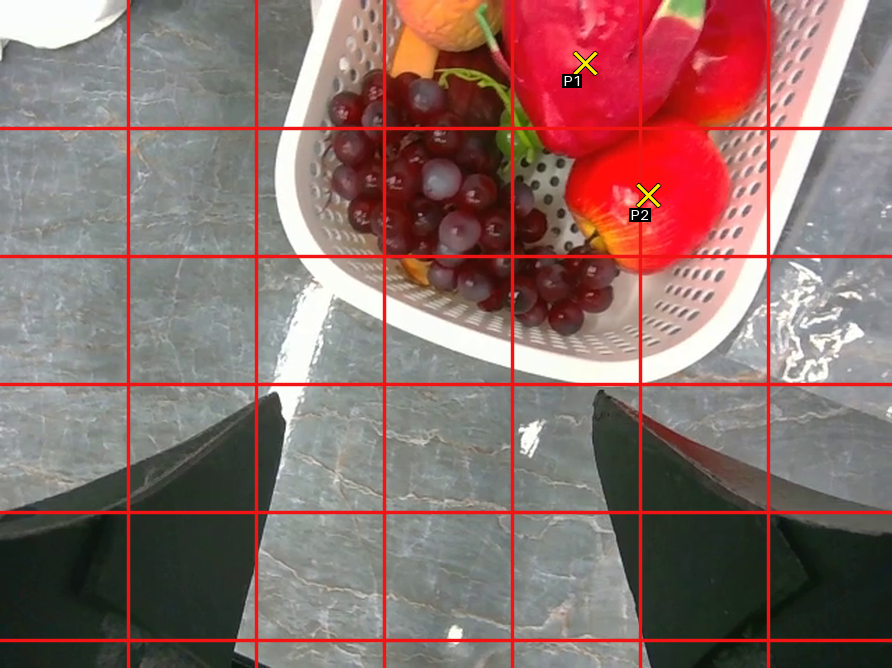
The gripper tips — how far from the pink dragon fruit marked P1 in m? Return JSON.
{"estimate_m": 0.16}

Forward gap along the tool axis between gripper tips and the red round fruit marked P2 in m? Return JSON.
{"estimate_m": 0.14}

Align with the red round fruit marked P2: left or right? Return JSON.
{"estimate": "right"}

